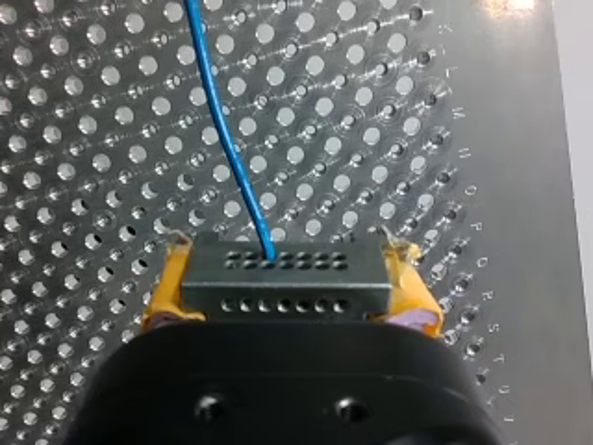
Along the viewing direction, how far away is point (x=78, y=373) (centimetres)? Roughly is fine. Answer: 33
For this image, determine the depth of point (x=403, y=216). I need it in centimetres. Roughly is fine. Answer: 31
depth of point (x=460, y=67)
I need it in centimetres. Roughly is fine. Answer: 29
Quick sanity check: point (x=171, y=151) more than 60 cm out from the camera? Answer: no
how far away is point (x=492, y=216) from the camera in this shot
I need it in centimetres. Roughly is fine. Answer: 32
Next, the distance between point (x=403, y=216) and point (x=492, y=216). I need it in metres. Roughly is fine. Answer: 0.05
